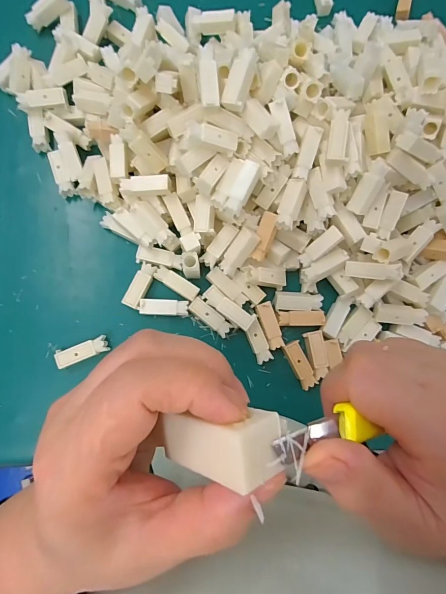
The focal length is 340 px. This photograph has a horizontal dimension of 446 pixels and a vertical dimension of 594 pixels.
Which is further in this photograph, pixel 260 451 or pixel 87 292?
pixel 87 292

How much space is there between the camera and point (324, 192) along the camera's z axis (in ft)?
1.340

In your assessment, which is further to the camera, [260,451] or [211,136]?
[211,136]

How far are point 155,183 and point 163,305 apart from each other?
0.505ft

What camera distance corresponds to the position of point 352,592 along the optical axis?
151 millimetres

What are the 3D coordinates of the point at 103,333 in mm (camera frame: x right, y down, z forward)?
(-155, 47, 447)

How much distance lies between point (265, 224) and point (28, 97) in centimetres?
35.0

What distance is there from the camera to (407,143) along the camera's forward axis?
391mm

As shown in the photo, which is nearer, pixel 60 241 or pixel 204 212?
pixel 204 212

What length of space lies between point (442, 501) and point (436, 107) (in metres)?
0.460

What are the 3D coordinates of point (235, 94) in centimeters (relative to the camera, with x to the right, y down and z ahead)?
(1.4, -22.0, 36.2)

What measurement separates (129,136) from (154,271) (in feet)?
0.534

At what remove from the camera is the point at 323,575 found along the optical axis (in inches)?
6.08

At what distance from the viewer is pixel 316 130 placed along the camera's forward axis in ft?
1.285

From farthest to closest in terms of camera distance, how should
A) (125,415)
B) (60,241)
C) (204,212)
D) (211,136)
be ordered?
1. (60,241)
2. (204,212)
3. (211,136)
4. (125,415)

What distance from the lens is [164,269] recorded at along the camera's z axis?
0.446 metres

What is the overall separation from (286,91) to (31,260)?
0.387 metres

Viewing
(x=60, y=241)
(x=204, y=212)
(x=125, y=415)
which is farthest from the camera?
(x=60, y=241)

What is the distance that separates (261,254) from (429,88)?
276 millimetres

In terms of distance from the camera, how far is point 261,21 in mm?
525

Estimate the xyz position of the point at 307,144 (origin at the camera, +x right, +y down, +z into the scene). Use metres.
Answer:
(0.100, -0.180, 0.397)

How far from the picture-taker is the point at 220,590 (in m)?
0.149

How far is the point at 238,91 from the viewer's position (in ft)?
1.187
